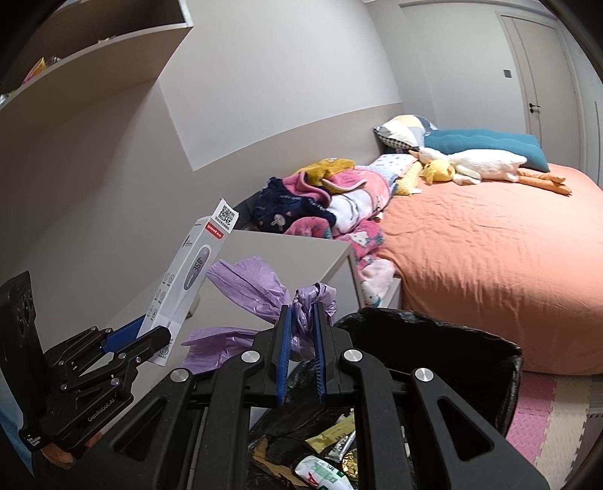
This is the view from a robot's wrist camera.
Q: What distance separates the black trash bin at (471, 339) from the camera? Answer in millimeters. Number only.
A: 268
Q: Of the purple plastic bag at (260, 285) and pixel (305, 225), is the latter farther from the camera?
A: yes
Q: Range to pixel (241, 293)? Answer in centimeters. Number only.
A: 15.5
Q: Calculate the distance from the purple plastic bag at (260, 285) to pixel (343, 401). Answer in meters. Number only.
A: 0.104
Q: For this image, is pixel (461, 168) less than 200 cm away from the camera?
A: yes
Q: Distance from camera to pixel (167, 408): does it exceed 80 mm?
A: no
